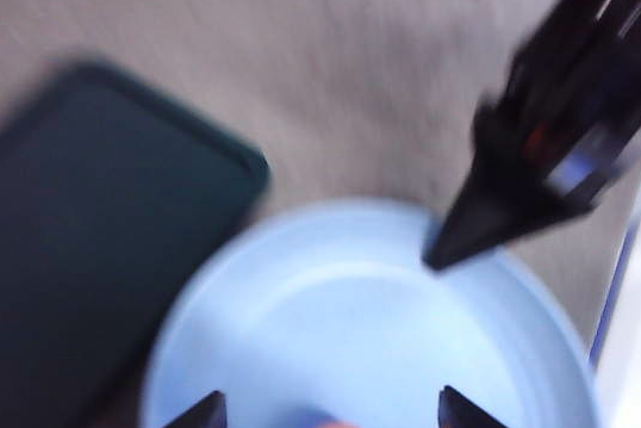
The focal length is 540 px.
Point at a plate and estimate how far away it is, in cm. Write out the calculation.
Pixel: (318, 320)
Edge pixels: (147, 379), (589, 379)
Size in the image = 589 - 147 = 442 px
True size ≈ 23.3 cm
Distance = focal length · true size / size in the image = 540 · 23.3 / 442 = 28.5 cm
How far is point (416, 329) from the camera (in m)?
0.315
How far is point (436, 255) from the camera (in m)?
0.264
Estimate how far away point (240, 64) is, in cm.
40.8
